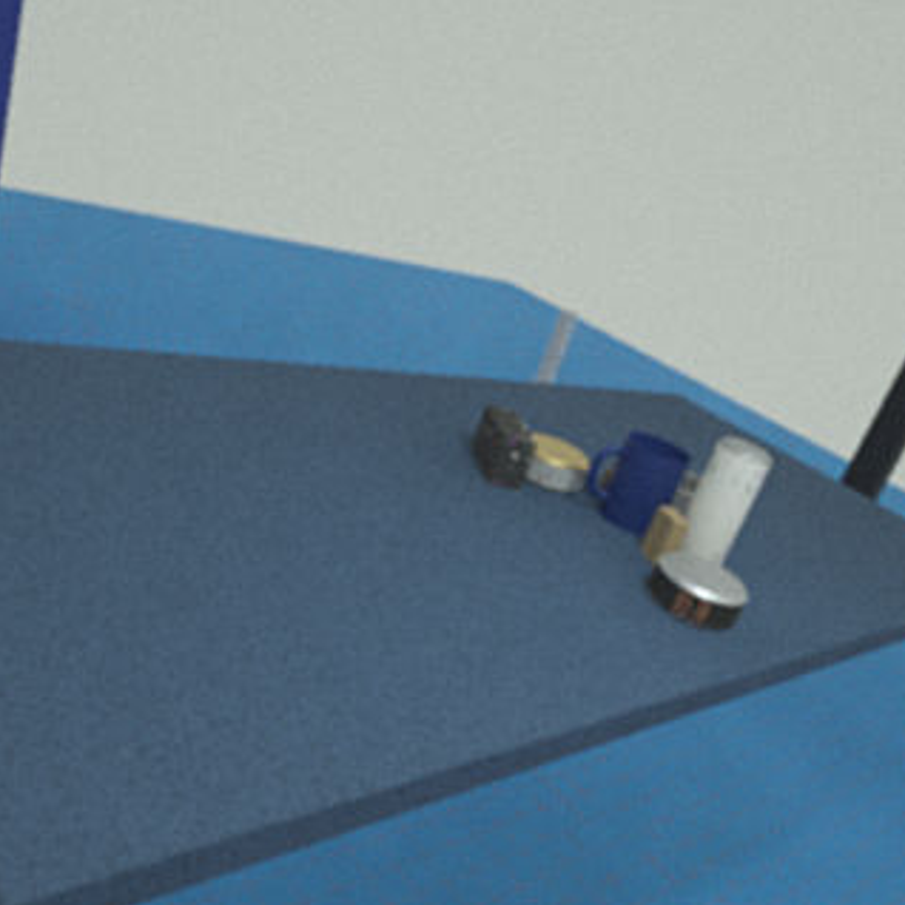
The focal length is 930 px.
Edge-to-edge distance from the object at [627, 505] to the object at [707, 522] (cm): 3 cm
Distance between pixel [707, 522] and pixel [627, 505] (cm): 9 cm
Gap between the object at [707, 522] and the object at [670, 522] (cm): 1 cm
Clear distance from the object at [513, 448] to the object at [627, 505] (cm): 6 cm
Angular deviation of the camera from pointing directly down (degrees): 71 degrees
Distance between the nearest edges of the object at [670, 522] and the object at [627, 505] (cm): 3 cm
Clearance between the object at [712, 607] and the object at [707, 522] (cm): 4 cm
